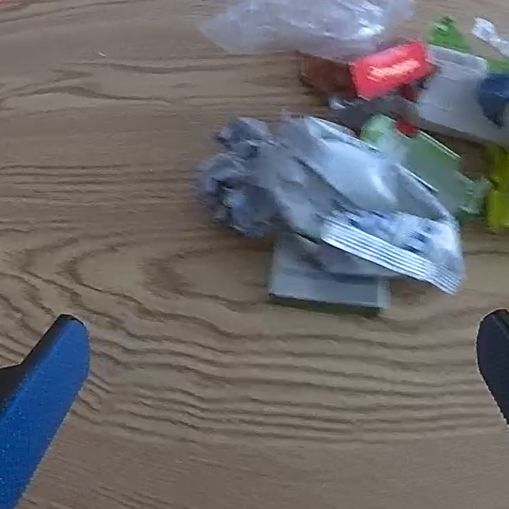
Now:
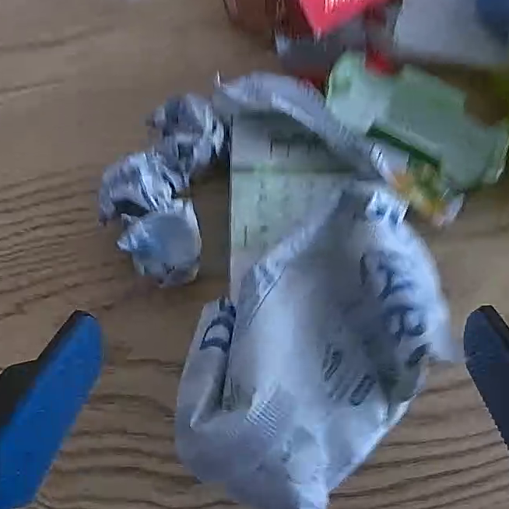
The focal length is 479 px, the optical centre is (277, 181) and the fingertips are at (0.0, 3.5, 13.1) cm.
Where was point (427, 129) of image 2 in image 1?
[430, 175]
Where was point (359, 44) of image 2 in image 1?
[390, 110]
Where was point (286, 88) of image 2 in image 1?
[331, 131]
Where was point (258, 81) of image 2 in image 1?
[312, 122]
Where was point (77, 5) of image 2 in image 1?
[184, 44]
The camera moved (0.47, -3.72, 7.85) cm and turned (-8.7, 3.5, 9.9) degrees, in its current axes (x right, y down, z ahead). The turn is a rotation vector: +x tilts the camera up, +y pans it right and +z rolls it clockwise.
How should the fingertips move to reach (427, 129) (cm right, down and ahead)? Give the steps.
Match in image 1: (430, 175)
Lens distortion: small
Without the rotation = (430, 175) rotated by (8.7, -3.5, -9.9) degrees = (391, 79)
Shift in y = 79 - 129 = -50 px
Pixels from centre = 79 - 181 = -102 px
Depth = (focal length * move down - pixels from centre * move ahead) / shift = (479 * (-3.72) - (-102) * 7.85) / (-50) = (-1781.88 - (-800.7)) / (-50) = -981.18 / (-50) = 19.6 cm
Right of the camera: about 6.4 cm
Down from the camera: about -2.2 cm
From the fingertips = (right, down, depth) - fingertips = (6.4, -2.2, 19.6) - (0.0, 3.5, 13.1) = (6.4, -5.7, 6.5) cm
Between the fingers? no
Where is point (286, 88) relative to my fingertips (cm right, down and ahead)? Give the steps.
Match in image 1: (331, 131)
Lens distortion: small
Without the rotation = (331, 131) rotated by (8.7, -3.5, -9.9) degrees = (287, 50)
Shift in y = 50 - 88 = -38 px
Pixels from centre = 50 - 181 = -131 px
Depth = (focal length * move down - pixels from centre * move ahead) / shift = (479 * (-3.72) - (-131) * 7.85) / (-38) = (-1781.88 - (-1028.35)) / (-38) = -753.53 / (-38) = 19.8 cm
Right of the camera = (x - centre x) * depth / focal length = (286 - 277) * 19.8 / 479 = 0.4 cm
Down from the camera = (y - centre y) * depth / focal length = (88 - 181) * 19.8 / 479 = -3.8 cm
From the fingertips = (right, down, depth) - fingertips = (0.4, -3.8, 19.8) - (0.0, 3.5, 13.1) = (0.4, -7.3, 6.7) cm
Between the fingers? no
